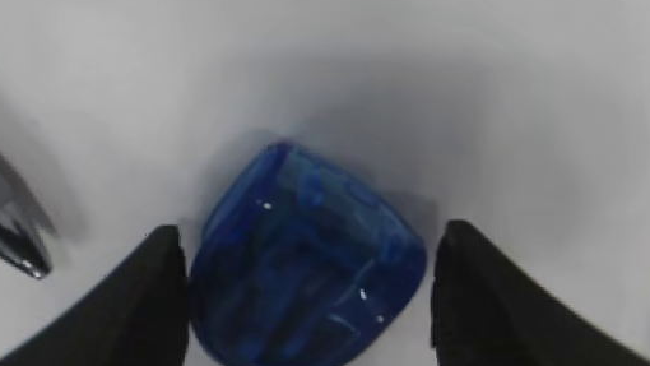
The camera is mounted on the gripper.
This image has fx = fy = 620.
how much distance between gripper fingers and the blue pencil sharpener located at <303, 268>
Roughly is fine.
Approximately 0.01 m

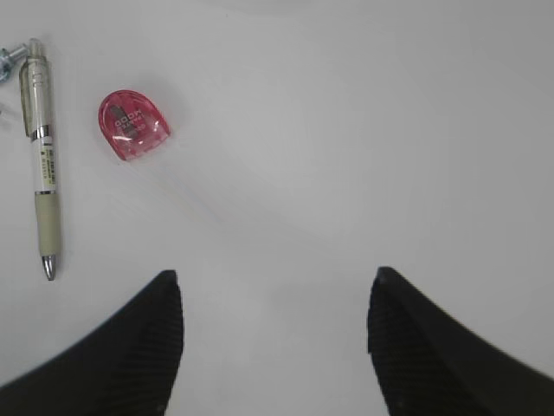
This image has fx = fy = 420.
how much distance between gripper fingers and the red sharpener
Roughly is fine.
Approximately 0.19 m

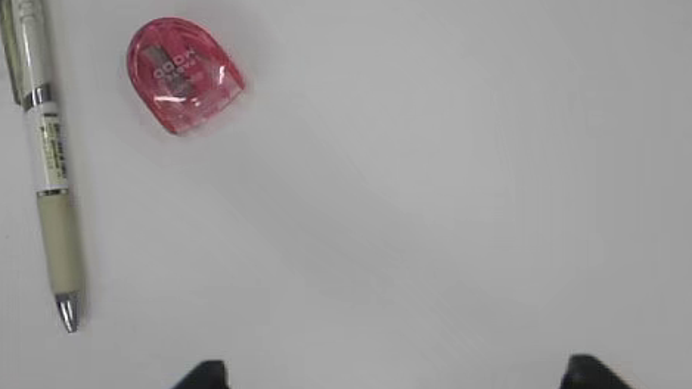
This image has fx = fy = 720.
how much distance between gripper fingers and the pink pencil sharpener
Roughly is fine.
Approximately 0.20 m

